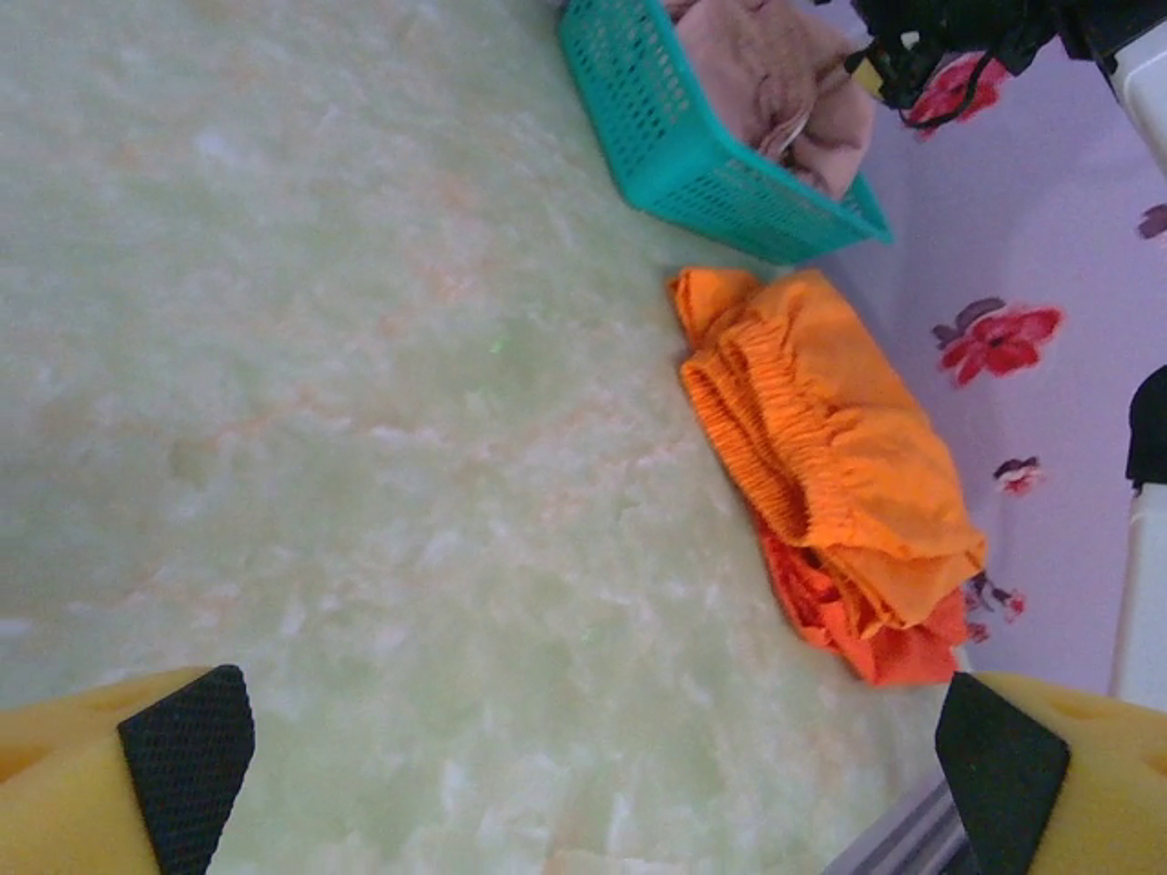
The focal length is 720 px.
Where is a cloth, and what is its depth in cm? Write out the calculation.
Position in the image: (821, 432)
Endpoints: (716, 270), (934, 611)
Size in pixels = √((934 - 716)² + (611 - 270)²) = 405 px
Actual size ≈ 29.6 cm
Depth = focal length · actual size / size in pixels = 720 · 29.6 / 405 = 52.6 cm
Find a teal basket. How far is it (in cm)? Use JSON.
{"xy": [679, 164], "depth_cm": 52.6}
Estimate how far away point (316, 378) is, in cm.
30.0
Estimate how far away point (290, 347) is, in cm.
29.8
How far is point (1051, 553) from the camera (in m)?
0.685
